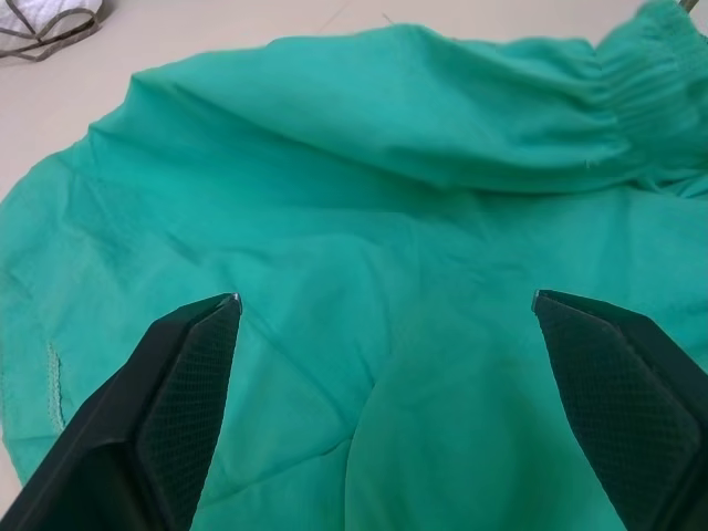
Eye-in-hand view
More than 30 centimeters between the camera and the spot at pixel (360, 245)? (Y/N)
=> N
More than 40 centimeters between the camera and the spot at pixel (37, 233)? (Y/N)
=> N
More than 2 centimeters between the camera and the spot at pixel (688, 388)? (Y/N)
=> Y
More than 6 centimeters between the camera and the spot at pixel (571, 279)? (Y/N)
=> Y
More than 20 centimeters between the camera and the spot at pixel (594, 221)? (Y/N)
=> N
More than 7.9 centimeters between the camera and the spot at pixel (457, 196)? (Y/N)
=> Y
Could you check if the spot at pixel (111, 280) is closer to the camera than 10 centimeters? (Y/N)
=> N
